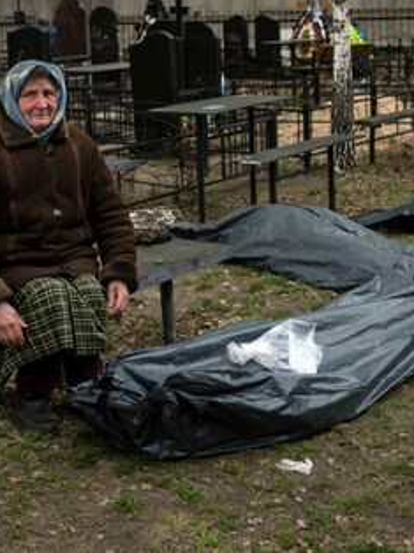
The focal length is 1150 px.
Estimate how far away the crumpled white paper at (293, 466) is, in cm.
470.7
